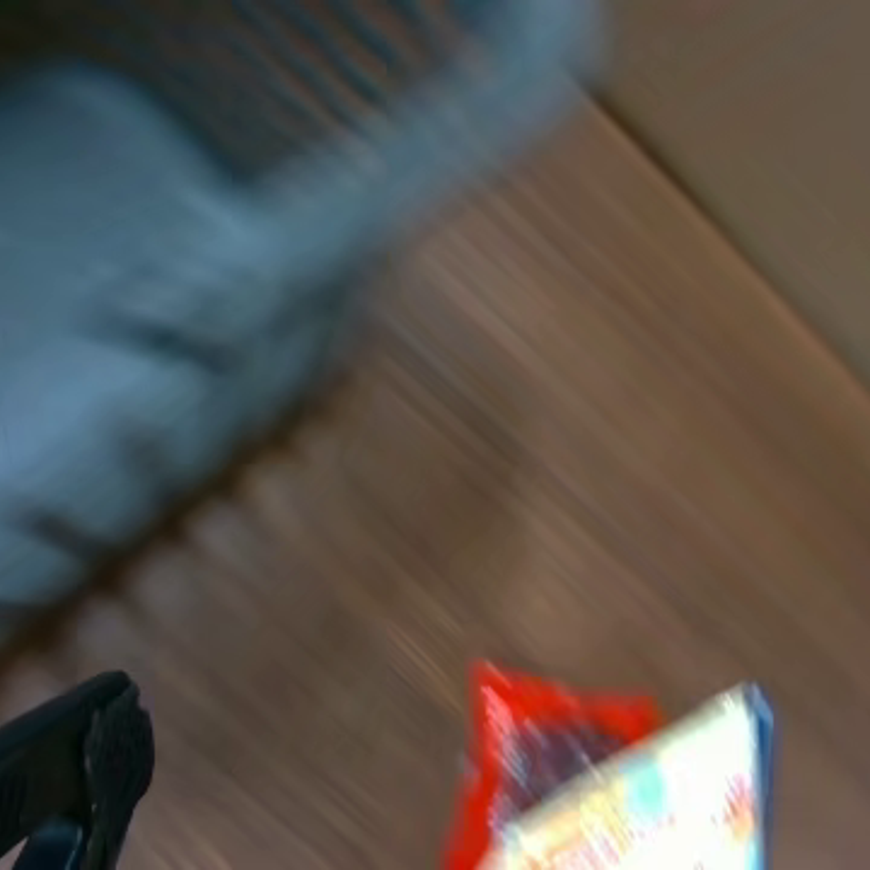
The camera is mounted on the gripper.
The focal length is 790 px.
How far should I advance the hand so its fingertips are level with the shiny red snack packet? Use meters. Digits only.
0.252
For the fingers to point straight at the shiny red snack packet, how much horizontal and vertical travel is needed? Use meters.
0.004 to the right and 0.268 down
